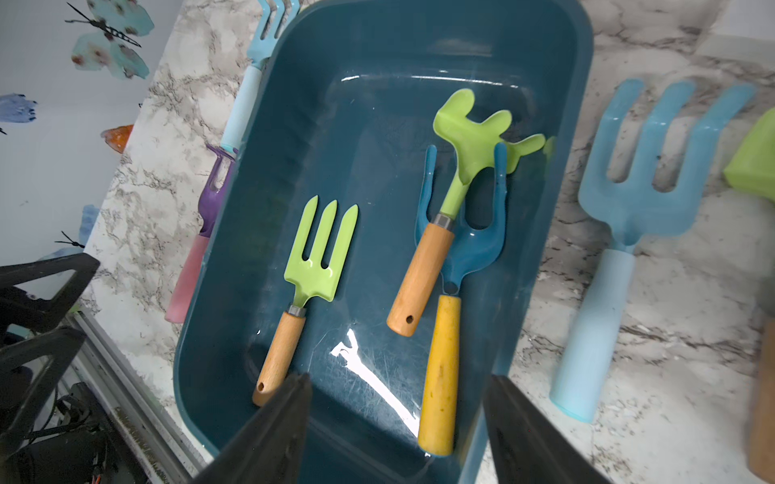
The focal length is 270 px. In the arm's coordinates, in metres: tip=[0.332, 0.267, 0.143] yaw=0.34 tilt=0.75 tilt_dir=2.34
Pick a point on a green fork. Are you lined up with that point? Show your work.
Green fork: pixel (316, 281)
Where the gripper would land if it went straight down: (445, 347)
Offset right in the image ≈ -0.125 m
Offset up in the image ≈ 0.046 m
Image right, in the arm's axes = (cos(yaw), sin(yaw)) = (cos(0.34), sin(0.34)) = (0.943, 0.333)
Image up, in the arm's axes = (-sin(yaw), cos(yaw)) = (-0.333, 0.943)
Move = offset right × image right + offset up × image up = -0.125 × (0.943, 0.333) + 0.046 × (-0.333, 0.943) = (-0.133, 0.002) m
Goal = tip + move = (0.332, 0.267) + (-0.133, 0.002) = (0.199, 0.269) m
Length of the move = √((-0.133)² + 0.002²) = 0.133 m
Lined up (within 0.02 m)? 0.133 ≥ 0.02, so no
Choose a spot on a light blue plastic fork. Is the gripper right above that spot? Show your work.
Light blue plastic fork: pixel (639, 210)
Where the gripper would land if it went straight down: (445, 347)
Offset right in the image ≈ 0.127 m
Offset up in the image ≈ 0.086 m
Image right, in the arm's axes = (cos(yaw), sin(yaw)) = (cos(0.34), sin(0.34)) = (0.943, 0.333)
Image up, in the arm's axes = (-sin(yaw), cos(yaw)) = (-0.333, 0.943)
Move = offset right × image right + offset up × image up = 0.127 × (0.943, 0.333) + 0.086 × (-0.333, 0.943) = (0.091, 0.123) m
Goal = tip + move = (0.332, 0.267) + (0.091, 0.123) = (0.423, 0.390) m
Length of the move = √(0.091² + 0.123²) = 0.153 m
Lined up (within 0.02 m)? 0.153 ≥ 0.02, so no
